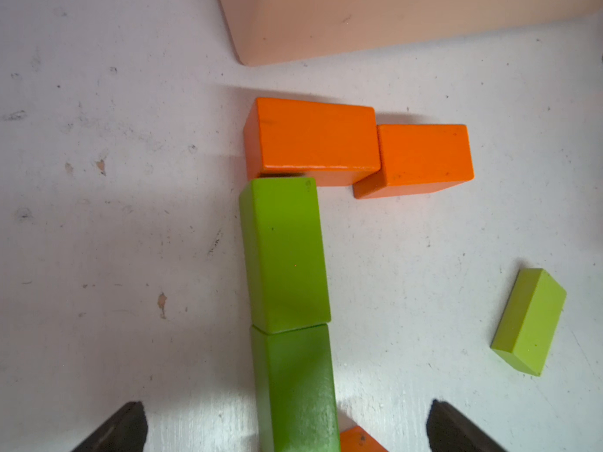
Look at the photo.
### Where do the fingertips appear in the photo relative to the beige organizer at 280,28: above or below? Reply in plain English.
In the photo, the fingertips are below the beige organizer at 280,28.

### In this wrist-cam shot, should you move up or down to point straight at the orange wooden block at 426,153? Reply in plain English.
Pointing the TCP at the orange wooden block at 426,153 means moving it in the image up.

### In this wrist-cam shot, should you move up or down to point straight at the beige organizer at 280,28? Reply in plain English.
Pointing the TCP at the beige organizer means moving it in the image up.

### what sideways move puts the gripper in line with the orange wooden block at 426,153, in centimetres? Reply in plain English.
The lateral offset of the orange wooden block at 426,153 from the gripper fingertips is 7.2 centimeters to the right.

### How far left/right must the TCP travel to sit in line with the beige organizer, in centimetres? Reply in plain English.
The sideways correction needed to align the end effector with the beige organizer is 0.1 centimeters to the left.

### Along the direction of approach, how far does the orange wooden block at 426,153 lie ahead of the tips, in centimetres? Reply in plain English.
Projected onto the approach axis, the distance from the fingertips to the orange wooden block at 426,153 comes to 9.0 centimeters.

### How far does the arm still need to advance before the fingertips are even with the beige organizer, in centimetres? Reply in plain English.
The forward distance from the fingertips along the approach axis to the beige organizer is 9.0 centimeters.

